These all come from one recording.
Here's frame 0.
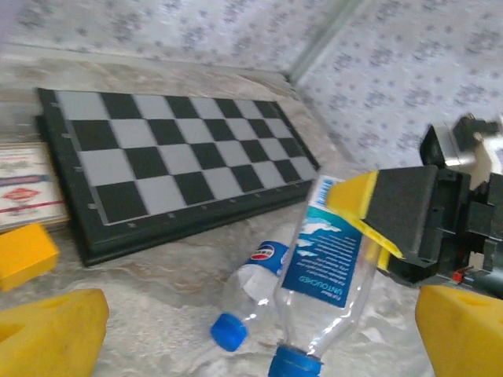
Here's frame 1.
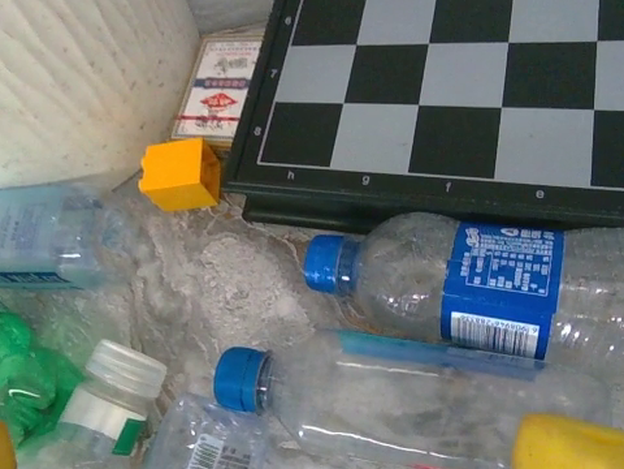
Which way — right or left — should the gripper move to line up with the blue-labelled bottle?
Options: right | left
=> right
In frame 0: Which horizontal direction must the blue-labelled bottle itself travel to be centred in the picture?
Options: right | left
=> left
